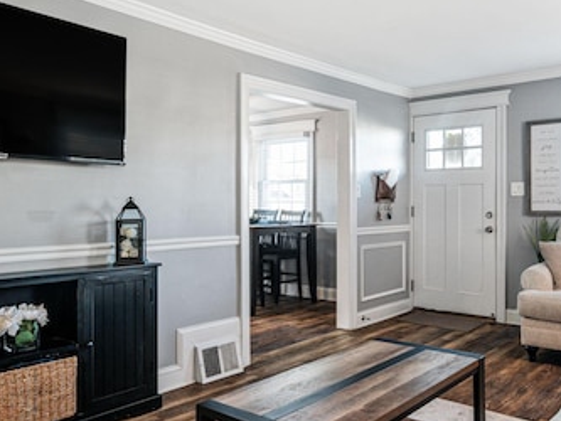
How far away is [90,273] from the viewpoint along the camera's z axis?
117 inches

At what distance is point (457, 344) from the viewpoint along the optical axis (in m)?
4.33

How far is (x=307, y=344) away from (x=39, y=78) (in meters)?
2.76

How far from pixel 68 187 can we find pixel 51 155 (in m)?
0.21

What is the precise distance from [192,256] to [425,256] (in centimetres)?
287

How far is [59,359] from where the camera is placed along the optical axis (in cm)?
284

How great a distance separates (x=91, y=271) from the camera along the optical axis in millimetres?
2967

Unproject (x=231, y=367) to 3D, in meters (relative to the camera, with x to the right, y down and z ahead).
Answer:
(-0.32, 1.07, 3.82)

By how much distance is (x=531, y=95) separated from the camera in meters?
4.79

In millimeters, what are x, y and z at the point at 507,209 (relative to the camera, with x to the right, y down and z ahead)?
(2183, -8, 4983)

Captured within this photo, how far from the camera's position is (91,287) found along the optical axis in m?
2.97

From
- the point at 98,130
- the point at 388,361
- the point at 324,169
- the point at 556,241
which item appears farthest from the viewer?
the point at 324,169

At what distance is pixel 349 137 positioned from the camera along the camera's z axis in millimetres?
4981

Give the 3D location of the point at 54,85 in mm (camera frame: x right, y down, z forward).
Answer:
(-1190, -676, 3039)

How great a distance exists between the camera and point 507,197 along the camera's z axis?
4978 millimetres

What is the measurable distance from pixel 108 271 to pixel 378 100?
330 centimetres

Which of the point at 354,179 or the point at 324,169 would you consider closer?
the point at 354,179

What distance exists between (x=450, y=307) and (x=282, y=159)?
9.15 ft

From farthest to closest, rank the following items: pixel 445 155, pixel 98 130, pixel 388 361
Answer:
pixel 445 155
pixel 98 130
pixel 388 361

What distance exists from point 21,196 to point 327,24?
7.04ft

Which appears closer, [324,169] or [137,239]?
[137,239]

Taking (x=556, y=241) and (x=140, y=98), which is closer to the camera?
(x=140, y=98)

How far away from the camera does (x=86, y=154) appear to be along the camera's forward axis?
3.14 metres
